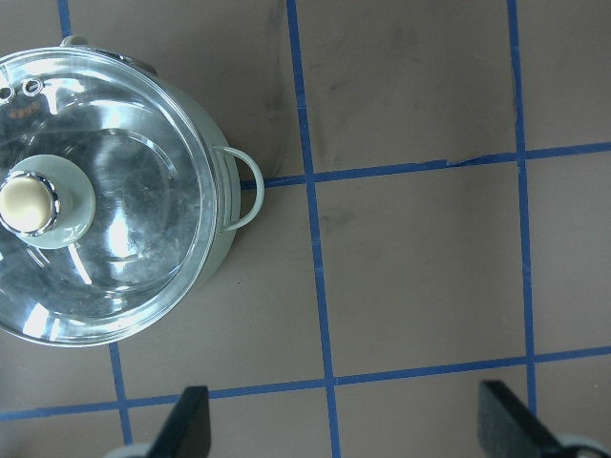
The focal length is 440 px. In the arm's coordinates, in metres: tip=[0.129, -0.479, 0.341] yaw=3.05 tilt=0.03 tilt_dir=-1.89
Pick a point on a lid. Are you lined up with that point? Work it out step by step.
Lid: at (105, 190)
Going straight down, the gripper lands at: (317, 261)
Error right in the image ~ -0.176 m
Error up in the image ~ 0.081 m
Image right, in the arm's axes = (cos(yaw), sin(yaw)) = (cos(3.05), sin(3.05)) = (-0.996, 0.091)
Image up, in the arm's axes = (-sin(yaw), cos(yaw)) = (-0.091, -0.996)
Move = error right * image right + error up * image up = -0.176 * (-0.996, 0.091) + 0.081 * (-0.091, -0.996) = (0.168, -0.097) m
Goal = tip + move = (0.129, -0.479) + (0.168, -0.097) = (0.297, -0.576) m
Distance to move = sqrt(0.168**2 + (-0.097)**2) = 0.194 m
Lined up (within 0.02 m)? 0.194 >= 0.02, so no
